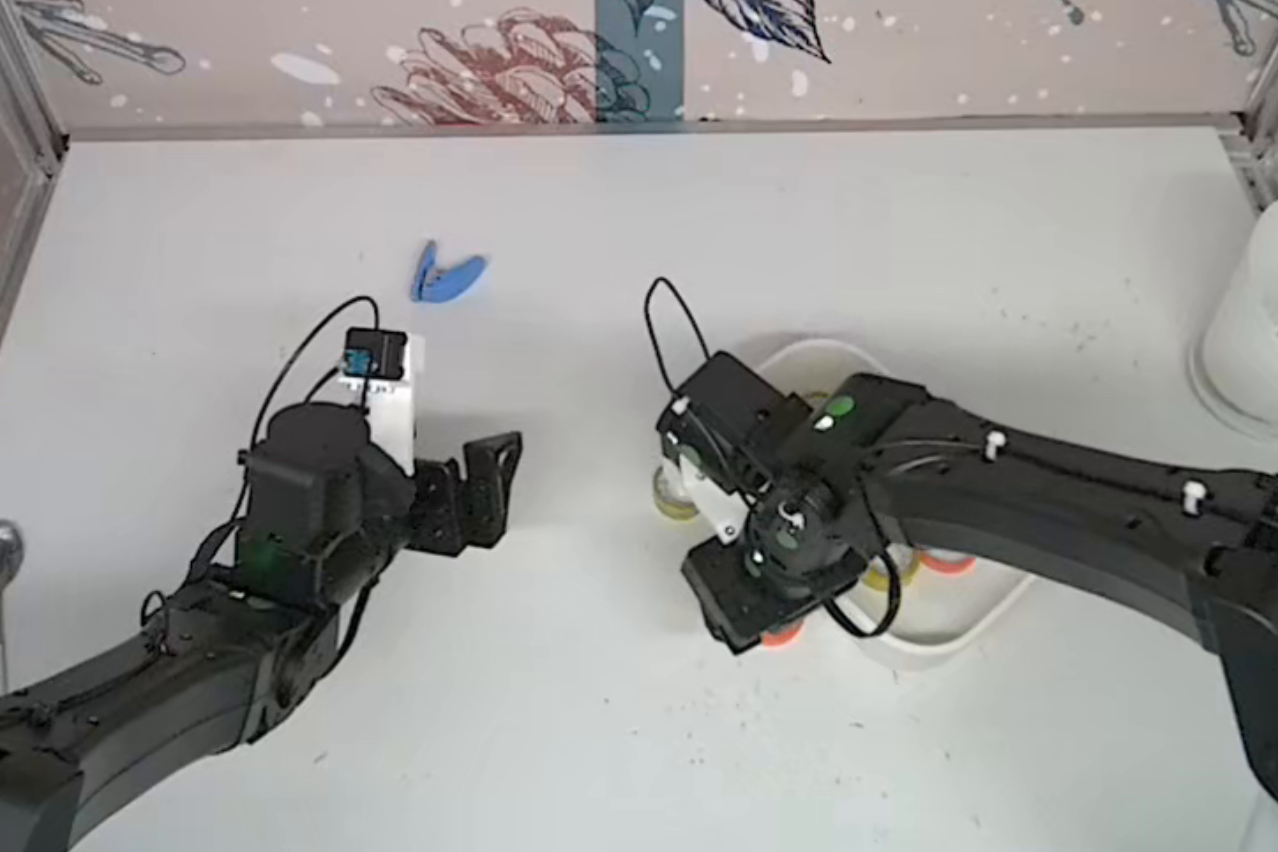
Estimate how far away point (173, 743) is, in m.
0.57
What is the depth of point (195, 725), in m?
0.59
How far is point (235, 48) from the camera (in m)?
1.21
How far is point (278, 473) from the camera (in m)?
0.68
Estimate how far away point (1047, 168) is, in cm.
123.0
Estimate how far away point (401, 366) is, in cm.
80.1
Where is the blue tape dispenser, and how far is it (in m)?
(436, 281), 1.092 m
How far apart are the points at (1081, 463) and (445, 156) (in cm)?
78.5
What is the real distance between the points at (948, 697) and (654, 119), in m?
0.61
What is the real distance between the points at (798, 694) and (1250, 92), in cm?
76.7
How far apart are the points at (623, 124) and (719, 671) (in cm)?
56.2
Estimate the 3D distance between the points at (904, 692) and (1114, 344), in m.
0.36
